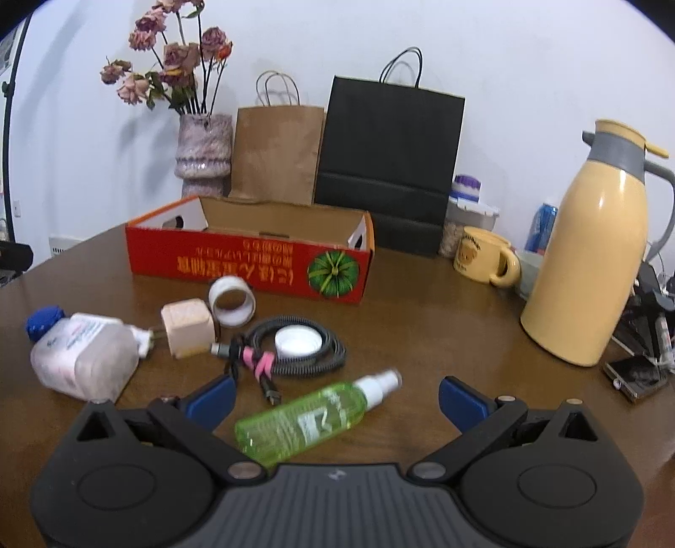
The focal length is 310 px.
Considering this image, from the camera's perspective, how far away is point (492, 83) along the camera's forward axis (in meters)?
0.494

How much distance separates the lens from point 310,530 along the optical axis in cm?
4.0

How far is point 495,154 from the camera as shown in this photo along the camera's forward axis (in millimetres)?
570

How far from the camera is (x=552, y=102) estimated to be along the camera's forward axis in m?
0.478

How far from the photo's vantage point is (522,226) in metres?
0.630

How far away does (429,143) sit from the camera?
493mm

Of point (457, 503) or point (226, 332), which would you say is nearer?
point (457, 503)

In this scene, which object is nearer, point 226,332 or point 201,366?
point 201,366

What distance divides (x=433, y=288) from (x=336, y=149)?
31.0cm

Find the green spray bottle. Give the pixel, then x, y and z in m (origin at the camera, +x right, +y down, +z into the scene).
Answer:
(314, 415), at (-0.014, 0.066, 0.178)

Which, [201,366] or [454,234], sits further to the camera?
[454,234]

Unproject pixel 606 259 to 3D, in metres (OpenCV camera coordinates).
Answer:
(0.297, -0.050, 0.252)

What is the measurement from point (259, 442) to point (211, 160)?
1.990ft

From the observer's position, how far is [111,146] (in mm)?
677

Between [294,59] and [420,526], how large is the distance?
77.3cm

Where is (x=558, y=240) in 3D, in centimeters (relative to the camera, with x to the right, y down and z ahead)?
(26.9, -7.8, 31.0)

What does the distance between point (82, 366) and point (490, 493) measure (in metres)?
0.228

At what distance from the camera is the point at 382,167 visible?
528 mm
